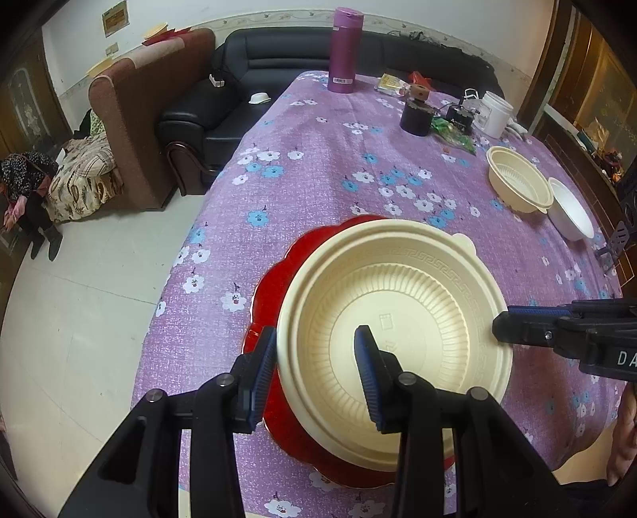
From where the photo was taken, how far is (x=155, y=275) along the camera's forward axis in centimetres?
104.3

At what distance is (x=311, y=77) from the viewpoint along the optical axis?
0.504 m

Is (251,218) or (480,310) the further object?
(251,218)

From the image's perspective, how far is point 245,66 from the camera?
1.059m

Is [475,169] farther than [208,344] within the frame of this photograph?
Yes

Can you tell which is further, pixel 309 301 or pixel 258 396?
pixel 309 301

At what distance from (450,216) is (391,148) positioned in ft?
0.476

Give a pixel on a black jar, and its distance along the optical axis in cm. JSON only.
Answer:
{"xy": [416, 116], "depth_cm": 35.0}

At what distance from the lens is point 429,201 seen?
0.287m

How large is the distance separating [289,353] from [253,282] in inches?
4.29

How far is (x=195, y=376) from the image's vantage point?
0.532 feet

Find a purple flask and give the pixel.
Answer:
(344, 50)

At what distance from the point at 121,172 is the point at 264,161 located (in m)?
1.248

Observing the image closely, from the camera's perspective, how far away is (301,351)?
0.120 meters

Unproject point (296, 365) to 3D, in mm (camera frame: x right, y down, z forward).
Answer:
(-10, 47, 111)

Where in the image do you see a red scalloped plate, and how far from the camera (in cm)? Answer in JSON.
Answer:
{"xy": [279, 287], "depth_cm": 16.4}

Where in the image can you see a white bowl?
[569, 211]

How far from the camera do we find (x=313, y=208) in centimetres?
25.1

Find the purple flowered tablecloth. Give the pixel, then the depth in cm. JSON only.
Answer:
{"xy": [319, 159], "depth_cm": 29.6}

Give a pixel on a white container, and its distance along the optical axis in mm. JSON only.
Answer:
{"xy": [496, 120], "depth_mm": 395}

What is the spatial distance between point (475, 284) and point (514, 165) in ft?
1.266

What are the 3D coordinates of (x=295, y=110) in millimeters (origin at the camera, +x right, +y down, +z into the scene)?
(-40, -283, 373)

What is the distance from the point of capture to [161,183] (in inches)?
45.01
